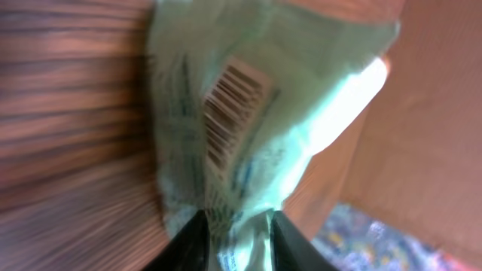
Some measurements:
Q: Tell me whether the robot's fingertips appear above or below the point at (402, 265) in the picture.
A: above
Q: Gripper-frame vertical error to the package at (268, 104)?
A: 1.7 inches up
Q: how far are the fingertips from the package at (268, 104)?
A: 1.9 inches
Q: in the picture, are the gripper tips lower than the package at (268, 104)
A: yes
